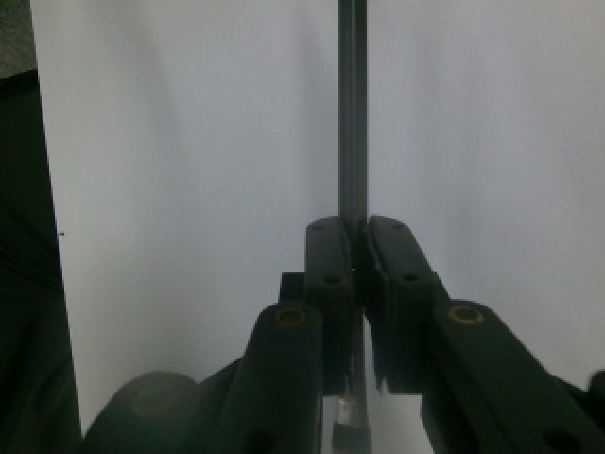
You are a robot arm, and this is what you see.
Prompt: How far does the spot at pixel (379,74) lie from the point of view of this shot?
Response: 17 centimetres

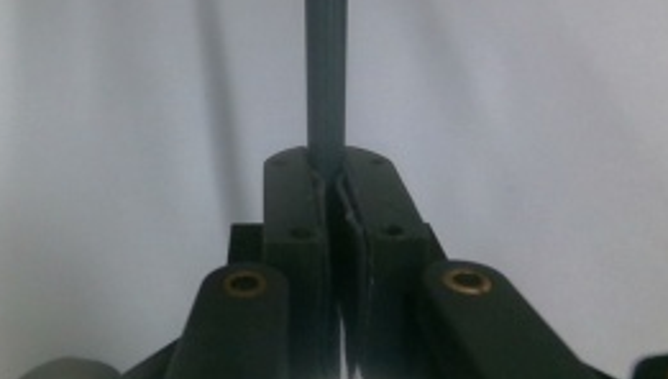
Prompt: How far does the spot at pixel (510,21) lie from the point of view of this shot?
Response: 20 centimetres

